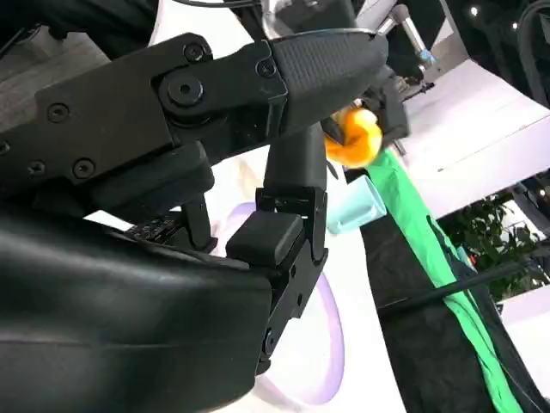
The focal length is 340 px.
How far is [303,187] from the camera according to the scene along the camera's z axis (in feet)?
0.349

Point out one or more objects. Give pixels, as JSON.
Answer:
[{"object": "plate", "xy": [321, 345]}, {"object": "bread roll", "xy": [354, 138]}]
